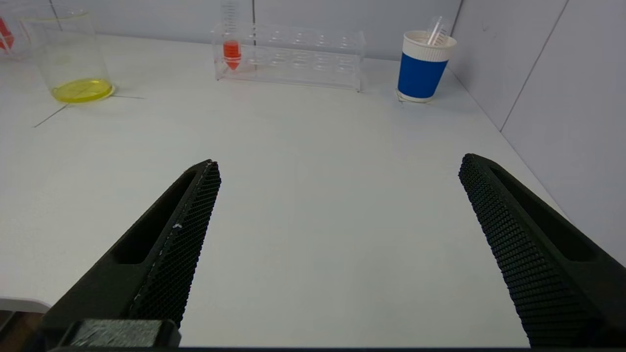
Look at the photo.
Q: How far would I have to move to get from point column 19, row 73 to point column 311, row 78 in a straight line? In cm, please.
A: 44.5
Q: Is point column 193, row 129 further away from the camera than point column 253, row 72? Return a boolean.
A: false
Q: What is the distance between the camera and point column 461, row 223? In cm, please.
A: 30.1
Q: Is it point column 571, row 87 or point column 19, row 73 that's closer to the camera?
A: point column 571, row 87
